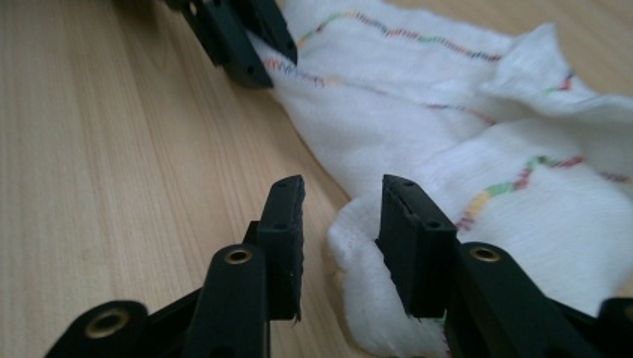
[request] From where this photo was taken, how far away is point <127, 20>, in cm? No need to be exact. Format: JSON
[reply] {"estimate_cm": 19}
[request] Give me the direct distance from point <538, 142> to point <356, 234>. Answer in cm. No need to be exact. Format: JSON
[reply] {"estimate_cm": 9}
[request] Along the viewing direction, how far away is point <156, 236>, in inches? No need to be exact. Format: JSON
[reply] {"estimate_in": 5}
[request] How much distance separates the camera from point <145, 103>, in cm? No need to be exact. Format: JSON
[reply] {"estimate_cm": 16}
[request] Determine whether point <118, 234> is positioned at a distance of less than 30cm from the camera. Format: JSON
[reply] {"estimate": true}
